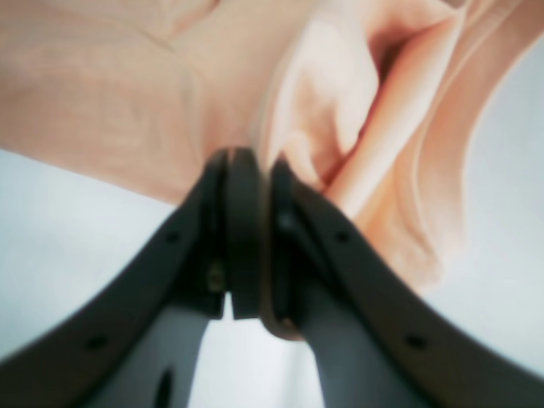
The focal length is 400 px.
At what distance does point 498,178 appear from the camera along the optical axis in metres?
0.20

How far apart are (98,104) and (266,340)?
0.549 feet

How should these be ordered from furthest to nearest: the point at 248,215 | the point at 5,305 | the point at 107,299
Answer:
the point at 5,305 > the point at 248,215 > the point at 107,299

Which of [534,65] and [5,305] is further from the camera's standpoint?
[5,305]

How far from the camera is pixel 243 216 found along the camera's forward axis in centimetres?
9.2

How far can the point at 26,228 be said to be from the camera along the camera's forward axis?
0.881ft

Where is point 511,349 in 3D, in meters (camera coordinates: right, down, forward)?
(0.113, 0.069, 0.193)

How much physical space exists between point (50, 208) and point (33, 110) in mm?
65

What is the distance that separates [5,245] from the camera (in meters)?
0.27

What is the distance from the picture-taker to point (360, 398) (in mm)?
68

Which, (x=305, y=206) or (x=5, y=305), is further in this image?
(x=5, y=305)

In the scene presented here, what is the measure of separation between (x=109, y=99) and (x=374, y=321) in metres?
0.22

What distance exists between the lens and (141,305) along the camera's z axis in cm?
6.5

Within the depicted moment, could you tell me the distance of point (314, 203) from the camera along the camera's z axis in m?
0.10

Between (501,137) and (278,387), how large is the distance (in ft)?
0.57

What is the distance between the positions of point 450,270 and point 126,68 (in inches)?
8.07

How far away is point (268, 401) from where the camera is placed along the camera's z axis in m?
0.22

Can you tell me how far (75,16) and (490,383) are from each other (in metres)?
0.28

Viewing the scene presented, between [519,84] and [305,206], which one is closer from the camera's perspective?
[305,206]

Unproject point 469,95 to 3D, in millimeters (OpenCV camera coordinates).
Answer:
(93, -51, 191)

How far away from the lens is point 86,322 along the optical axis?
0.06 m

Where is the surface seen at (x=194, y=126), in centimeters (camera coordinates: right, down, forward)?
(-4.3, -4.2, 21.8)

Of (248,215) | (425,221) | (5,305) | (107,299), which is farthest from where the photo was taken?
(5,305)
